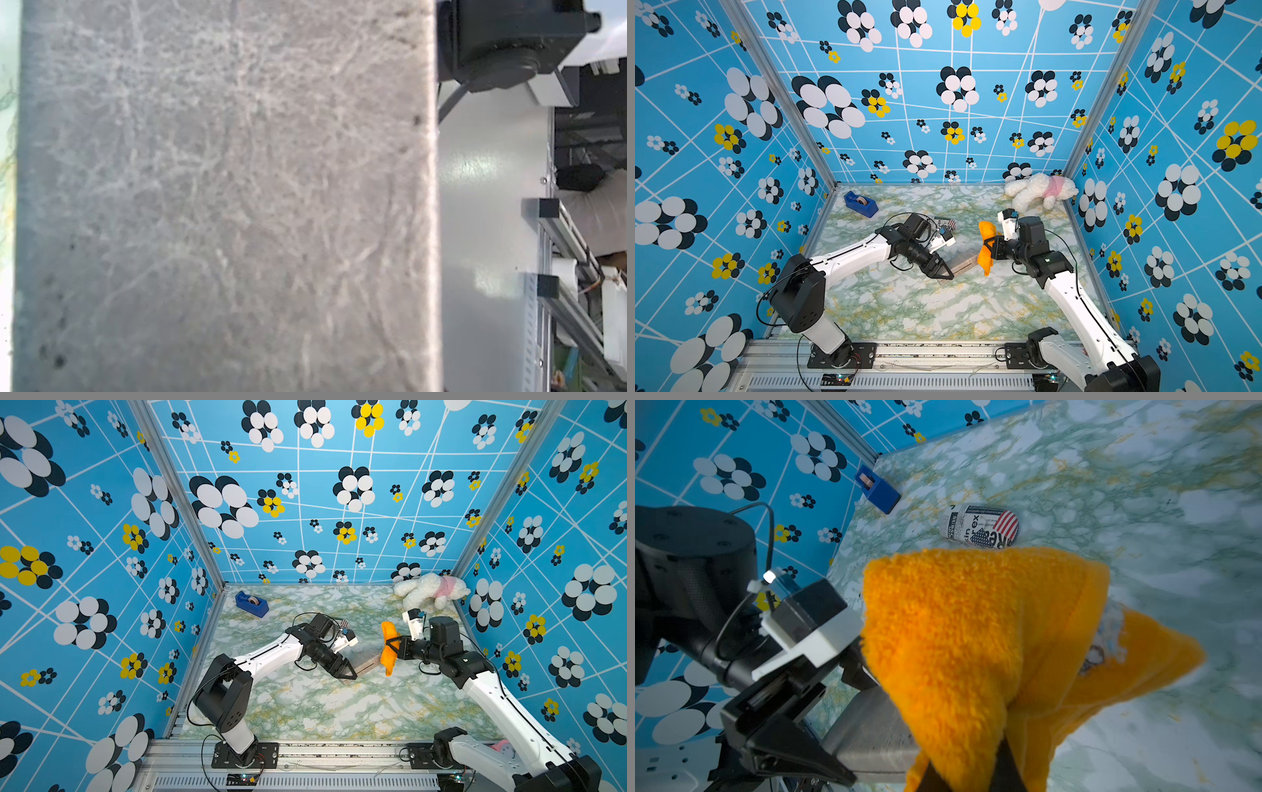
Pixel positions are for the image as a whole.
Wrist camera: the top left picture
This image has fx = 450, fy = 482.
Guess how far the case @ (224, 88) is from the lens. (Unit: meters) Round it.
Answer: roughly 0.06 meters
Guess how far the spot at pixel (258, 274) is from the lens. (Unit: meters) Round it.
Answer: roughly 0.07 meters
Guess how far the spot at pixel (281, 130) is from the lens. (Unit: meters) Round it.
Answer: roughly 0.07 meters
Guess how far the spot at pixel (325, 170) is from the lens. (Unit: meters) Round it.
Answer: roughly 0.07 meters
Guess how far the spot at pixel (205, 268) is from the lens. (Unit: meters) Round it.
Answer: roughly 0.07 meters
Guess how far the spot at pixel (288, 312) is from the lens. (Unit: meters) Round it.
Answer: roughly 0.07 meters
